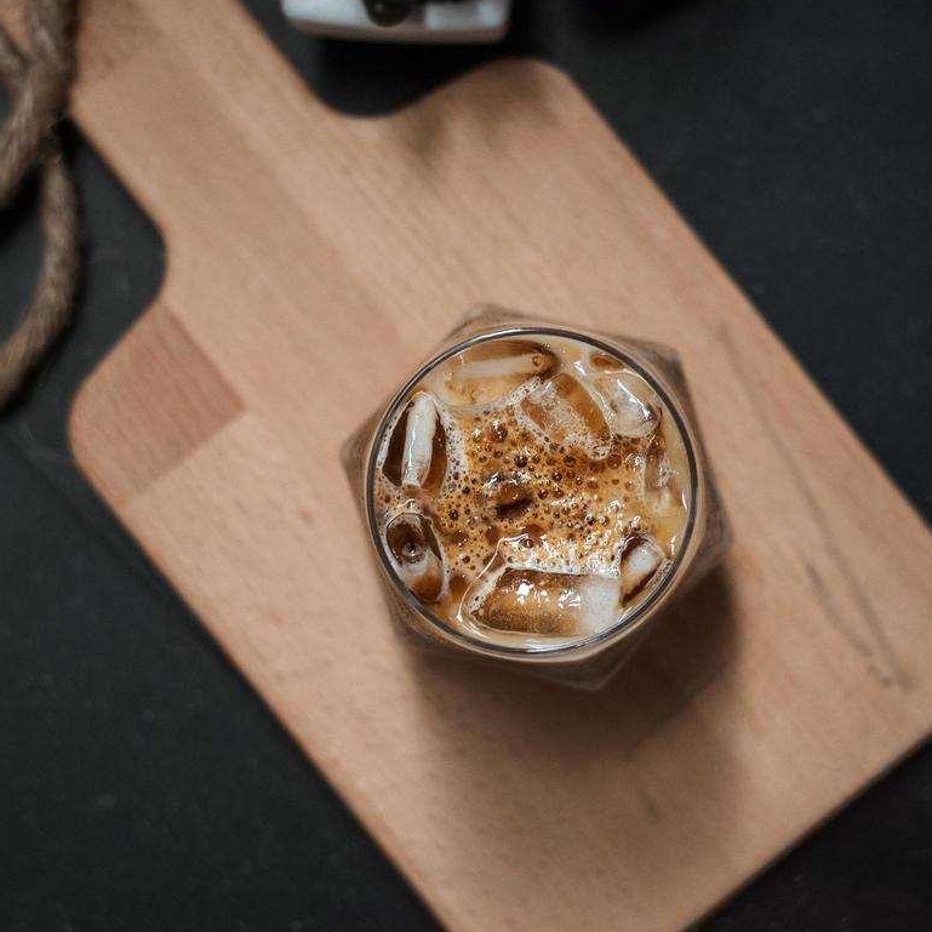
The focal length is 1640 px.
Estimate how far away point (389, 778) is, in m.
0.439
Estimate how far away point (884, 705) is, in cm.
44.2
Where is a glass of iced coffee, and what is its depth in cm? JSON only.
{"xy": [537, 497], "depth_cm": 39.6}
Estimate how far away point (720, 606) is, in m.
0.439
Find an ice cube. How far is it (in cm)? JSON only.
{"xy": [548, 601], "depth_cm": 39.1}
